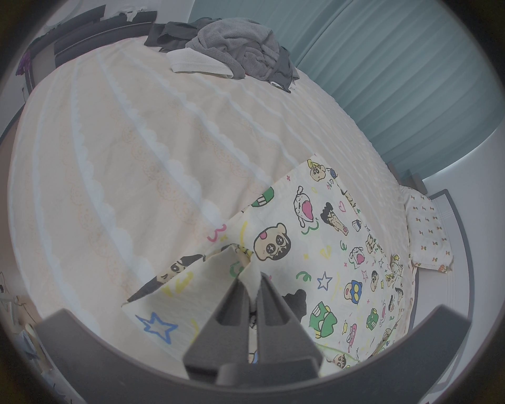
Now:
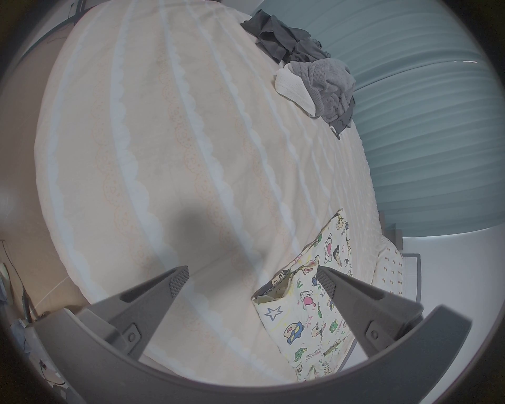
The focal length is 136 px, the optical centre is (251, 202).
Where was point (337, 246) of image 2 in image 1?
[327, 204]
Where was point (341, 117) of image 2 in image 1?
[276, 68]
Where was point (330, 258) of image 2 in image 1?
[313, 223]
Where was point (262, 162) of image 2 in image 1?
[137, 129]
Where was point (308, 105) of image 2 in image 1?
[217, 67]
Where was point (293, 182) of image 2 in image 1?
[193, 134]
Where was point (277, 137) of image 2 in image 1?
[165, 103]
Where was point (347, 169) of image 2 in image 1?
[313, 117]
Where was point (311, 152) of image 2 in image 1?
[230, 103]
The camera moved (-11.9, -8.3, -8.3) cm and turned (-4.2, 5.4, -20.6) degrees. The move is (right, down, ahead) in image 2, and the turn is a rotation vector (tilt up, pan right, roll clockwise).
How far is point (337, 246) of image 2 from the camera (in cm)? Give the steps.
Match in image 1: (327, 204)
Lens distortion: too large to triangulate
Estimated depth: about 29.6 cm
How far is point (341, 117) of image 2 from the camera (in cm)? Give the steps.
Match in image 1: (276, 68)
Lens distortion: too large to triangulate
Estimated depth: about 36.2 cm
